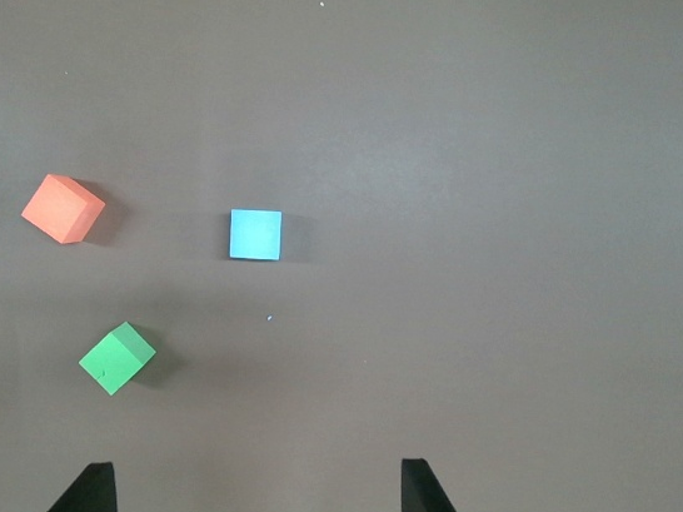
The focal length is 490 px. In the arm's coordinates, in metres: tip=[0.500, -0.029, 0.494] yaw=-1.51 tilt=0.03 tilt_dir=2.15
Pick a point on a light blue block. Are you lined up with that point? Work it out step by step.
Light blue block: at (255, 233)
Going straight down, the gripper lands at: (288, 288)
Error right in the picture ≈ -0.037 m
Error up in the picture ≈ 0.075 m
Picture right, in the arm's axes = (cos(yaw), sin(yaw)) = (cos(-1.51), sin(-1.51)) = (0.061, -0.998)
Picture up, in the arm's axes = (-sin(yaw), cos(yaw)) = (0.998, 0.061)
Move = error right · picture right + error up · picture up = -0.037 · (0.061, -0.998) + 0.075 · (0.998, 0.061) = (0.073, 0.042) m
Target = tip + move = (0.500, -0.029) + (0.073, 0.042) = (0.573, 0.013) m
Length of the move = √(0.073² + 0.042²) = 0.084 m
Lined up (within 0.02 m)? 0.084 ≥ 0.02, so no
